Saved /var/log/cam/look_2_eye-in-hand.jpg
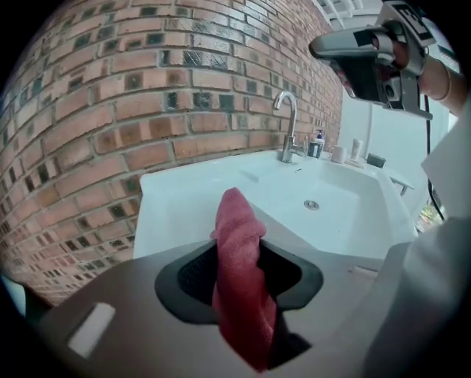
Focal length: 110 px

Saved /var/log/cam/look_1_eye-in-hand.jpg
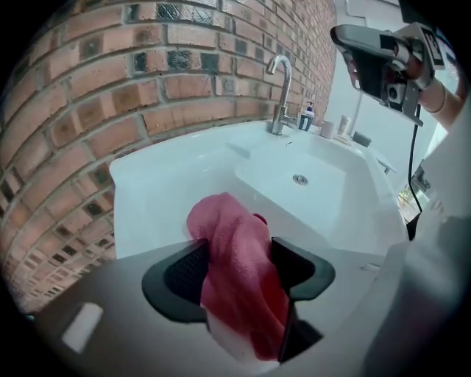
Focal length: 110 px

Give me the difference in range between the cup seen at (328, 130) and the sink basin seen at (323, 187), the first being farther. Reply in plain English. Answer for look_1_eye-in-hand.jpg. Around 10.3 centimeters deeper.
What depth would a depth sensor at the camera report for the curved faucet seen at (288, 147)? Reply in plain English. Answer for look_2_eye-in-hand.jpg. The camera is 41.0 centimeters from the curved faucet seen at (288, 147).
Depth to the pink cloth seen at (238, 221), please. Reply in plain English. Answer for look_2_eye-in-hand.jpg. It's about 9.5 centimeters away.
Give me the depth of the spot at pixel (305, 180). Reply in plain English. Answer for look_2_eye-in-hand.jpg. Close to 44.8 centimeters.
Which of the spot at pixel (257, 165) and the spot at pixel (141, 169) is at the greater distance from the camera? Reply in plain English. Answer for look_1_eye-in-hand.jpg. The spot at pixel (257, 165) sits farther back.
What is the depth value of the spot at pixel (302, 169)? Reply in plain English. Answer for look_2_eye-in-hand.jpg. Roughly 43.3 centimeters from the viewpoint.
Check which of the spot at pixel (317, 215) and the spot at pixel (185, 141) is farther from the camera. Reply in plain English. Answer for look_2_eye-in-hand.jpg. The spot at pixel (317, 215).
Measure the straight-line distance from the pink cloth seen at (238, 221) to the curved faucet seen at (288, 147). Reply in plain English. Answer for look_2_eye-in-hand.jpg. Around 42.2 centimeters, point to point.
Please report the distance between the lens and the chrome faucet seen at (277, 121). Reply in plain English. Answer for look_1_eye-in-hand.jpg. The depth is 36.4 centimeters.
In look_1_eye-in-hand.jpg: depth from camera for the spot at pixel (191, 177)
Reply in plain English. I'd estimate 21.9 centimeters.
